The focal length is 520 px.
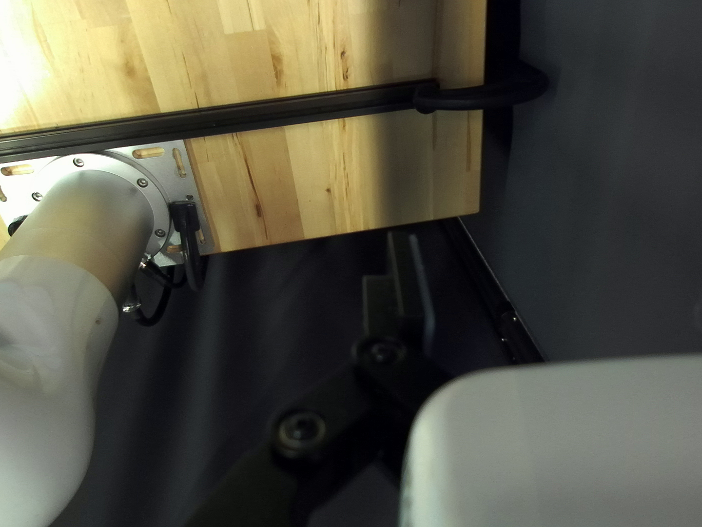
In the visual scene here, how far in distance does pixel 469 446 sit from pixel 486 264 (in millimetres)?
705

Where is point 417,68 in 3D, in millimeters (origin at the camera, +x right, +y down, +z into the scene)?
(60, -176, 465)

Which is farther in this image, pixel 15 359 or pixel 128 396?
pixel 128 396

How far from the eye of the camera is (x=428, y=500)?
0.06 m

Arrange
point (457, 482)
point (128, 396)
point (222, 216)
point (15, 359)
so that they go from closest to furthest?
point (457, 482), point (15, 359), point (222, 216), point (128, 396)

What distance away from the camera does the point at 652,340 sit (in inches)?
16.48

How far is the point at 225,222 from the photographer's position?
52.7 cm

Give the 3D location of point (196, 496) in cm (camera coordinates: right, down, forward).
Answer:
(-17.1, 25.7, 57.3)

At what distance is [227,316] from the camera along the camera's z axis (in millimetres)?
761

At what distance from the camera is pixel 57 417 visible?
28.0 centimetres

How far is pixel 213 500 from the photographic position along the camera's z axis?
0.09 metres

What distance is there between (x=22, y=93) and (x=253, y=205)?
21.7 centimetres

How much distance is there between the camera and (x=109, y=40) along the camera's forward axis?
16.71 inches

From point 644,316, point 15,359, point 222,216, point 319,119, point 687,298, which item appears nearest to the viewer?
point 15,359

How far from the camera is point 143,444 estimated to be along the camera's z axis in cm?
62.4

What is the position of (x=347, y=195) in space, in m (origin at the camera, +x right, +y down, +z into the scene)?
(-0.004, -0.069, 0.527)

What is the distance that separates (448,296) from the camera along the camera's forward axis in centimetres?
75.3

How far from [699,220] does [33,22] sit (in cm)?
51.9

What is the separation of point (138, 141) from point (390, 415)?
0.44 meters

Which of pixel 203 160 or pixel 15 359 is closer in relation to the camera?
pixel 15 359

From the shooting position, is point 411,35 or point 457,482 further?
point 411,35

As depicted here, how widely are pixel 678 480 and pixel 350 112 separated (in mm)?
443

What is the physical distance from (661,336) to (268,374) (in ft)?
1.49
